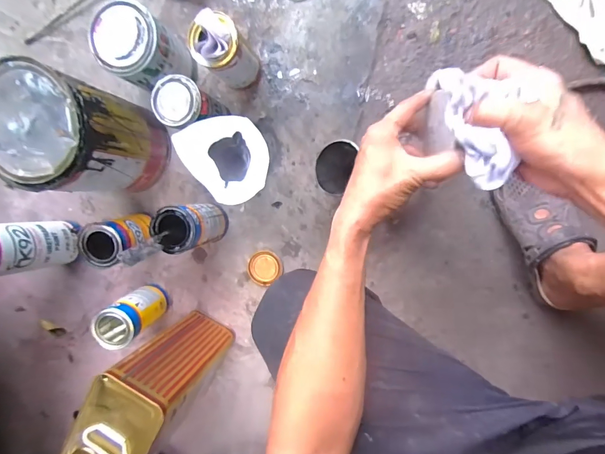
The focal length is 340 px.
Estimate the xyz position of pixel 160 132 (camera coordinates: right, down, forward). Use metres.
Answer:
(-0.244, -0.163, 0.593)

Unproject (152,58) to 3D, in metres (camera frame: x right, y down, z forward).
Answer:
(-0.216, -0.243, 0.501)

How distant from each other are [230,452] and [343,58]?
0.778 m

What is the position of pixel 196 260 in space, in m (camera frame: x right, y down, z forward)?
(-0.205, 0.066, 0.660)

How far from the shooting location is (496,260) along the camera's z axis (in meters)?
0.588

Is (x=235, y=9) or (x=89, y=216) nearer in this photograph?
(x=235, y=9)

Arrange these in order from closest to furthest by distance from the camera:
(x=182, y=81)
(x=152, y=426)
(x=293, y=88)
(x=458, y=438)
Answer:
(x=458, y=438)
(x=152, y=426)
(x=182, y=81)
(x=293, y=88)

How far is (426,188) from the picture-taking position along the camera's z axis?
1.902 ft

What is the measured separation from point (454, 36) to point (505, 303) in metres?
0.465

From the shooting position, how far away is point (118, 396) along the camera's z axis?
42.6 centimetres

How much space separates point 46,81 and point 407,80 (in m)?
0.520

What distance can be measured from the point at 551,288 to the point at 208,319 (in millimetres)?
589

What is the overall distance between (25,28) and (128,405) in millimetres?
712

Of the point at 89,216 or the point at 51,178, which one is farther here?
the point at 89,216

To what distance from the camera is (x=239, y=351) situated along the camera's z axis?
66.9 centimetres

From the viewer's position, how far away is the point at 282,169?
61.3 centimetres

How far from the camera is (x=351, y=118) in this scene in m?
0.589

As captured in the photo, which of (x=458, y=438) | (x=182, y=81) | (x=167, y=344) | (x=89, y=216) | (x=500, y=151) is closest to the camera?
(x=500, y=151)

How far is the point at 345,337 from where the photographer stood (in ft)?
1.059

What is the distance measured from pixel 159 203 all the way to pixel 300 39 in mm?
391

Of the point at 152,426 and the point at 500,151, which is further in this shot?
the point at 152,426

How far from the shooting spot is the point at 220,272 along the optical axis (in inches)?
25.63

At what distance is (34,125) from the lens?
449mm
